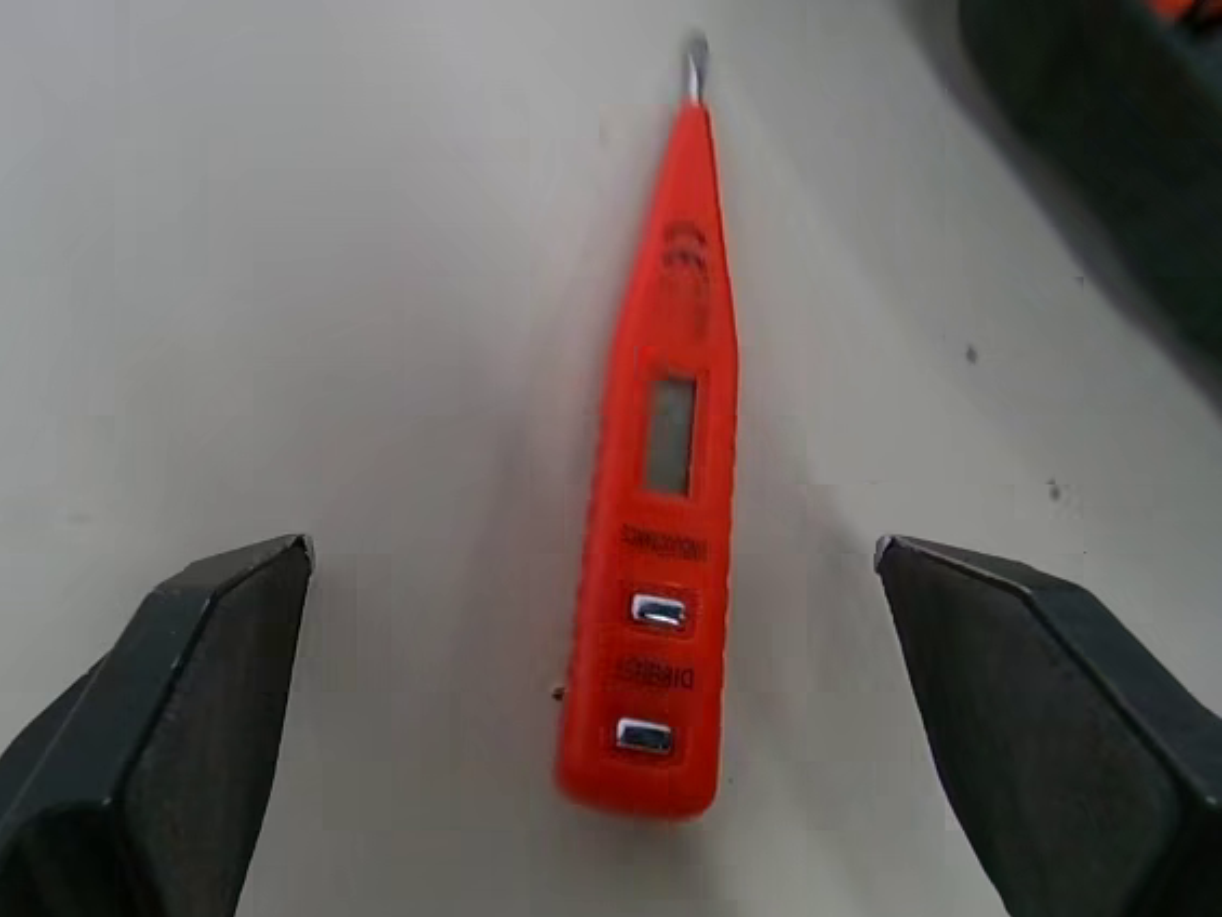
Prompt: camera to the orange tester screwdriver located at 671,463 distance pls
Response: 102 mm from the camera.

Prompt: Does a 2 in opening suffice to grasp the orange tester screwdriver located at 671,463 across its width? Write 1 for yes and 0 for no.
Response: 1

